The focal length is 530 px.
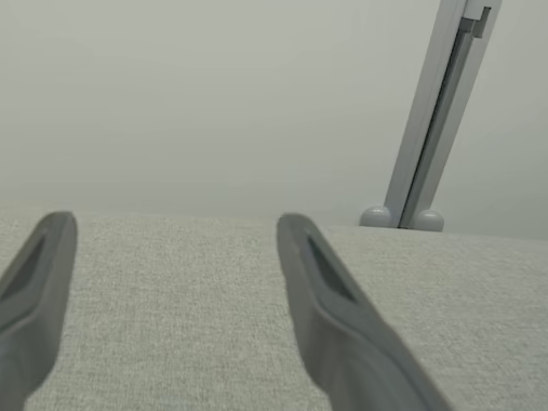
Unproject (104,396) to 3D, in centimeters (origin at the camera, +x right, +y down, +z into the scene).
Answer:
(-7.5, 8.5, 22.9)

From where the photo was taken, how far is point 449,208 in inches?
30.19

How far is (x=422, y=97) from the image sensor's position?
684mm

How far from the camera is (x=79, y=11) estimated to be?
582 mm

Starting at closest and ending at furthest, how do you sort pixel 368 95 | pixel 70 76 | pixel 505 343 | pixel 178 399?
pixel 178 399, pixel 505 343, pixel 70 76, pixel 368 95

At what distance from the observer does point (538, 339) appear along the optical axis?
315mm

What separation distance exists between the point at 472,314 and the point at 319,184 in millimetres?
411

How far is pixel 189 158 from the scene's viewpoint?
68.8cm

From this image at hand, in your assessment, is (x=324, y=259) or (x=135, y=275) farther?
(x=135, y=275)

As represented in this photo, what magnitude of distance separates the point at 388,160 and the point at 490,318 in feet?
1.353

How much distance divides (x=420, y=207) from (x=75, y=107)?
0.478 m

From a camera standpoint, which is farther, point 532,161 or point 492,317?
point 532,161

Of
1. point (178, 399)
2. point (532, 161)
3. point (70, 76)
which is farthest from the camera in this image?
point (532, 161)

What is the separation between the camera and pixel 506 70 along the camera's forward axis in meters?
0.677

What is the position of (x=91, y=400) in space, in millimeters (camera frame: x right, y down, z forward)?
(-80, 86, 225)

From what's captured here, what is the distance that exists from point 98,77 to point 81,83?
24mm

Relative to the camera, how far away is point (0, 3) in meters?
0.567

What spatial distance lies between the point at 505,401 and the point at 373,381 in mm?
226

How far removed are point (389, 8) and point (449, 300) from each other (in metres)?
0.400

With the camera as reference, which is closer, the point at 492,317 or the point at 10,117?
the point at 492,317

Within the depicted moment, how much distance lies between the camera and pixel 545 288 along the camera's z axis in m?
0.371

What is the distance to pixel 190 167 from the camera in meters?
0.693

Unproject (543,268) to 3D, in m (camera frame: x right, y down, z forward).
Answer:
(0.183, 0.043, 0.396)
